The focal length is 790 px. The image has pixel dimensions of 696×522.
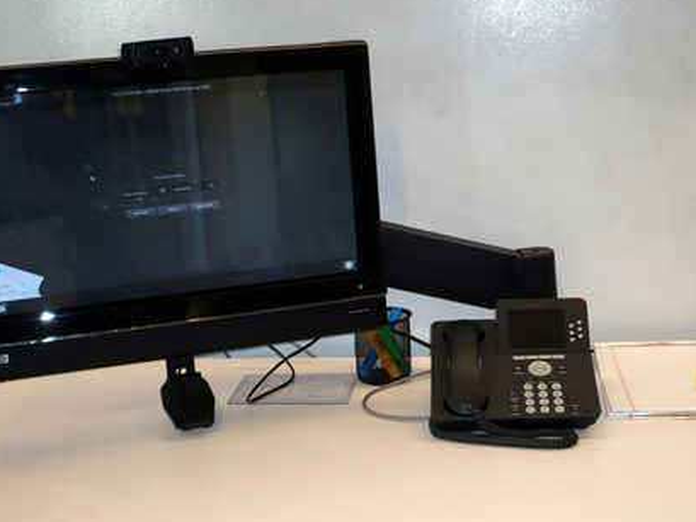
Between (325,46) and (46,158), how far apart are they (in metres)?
0.42

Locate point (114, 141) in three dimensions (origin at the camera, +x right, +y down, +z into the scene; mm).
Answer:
(-324, -167, 1124)

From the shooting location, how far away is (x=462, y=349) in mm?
1173

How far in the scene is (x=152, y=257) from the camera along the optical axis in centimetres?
116

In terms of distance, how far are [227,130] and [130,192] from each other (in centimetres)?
16

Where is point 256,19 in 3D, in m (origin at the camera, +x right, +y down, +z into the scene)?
(-0.17, -0.45, 1.48)

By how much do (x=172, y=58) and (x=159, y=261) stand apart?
11.3 inches

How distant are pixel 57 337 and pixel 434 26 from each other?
835 millimetres

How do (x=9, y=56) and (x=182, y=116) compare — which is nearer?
(x=182, y=116)

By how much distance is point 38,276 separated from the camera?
1.13 meters

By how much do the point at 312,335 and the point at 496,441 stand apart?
324mm

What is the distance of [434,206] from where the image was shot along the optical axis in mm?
1511

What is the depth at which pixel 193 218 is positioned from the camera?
3.79ft

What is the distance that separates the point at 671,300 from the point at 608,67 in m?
0.46

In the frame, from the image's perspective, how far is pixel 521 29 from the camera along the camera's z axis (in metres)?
1.41

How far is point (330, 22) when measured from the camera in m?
1.46

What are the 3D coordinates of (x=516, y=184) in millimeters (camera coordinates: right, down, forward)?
(321, -146, 1475)

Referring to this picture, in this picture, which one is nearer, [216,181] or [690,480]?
[690,480]

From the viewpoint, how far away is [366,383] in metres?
1.35

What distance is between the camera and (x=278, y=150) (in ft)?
3.82

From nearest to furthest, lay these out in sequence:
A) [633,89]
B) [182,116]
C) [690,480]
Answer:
[690,480] < [182,116] < [633,89]

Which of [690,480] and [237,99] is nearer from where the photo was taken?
[690,480]

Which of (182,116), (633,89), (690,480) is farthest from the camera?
(633,89)
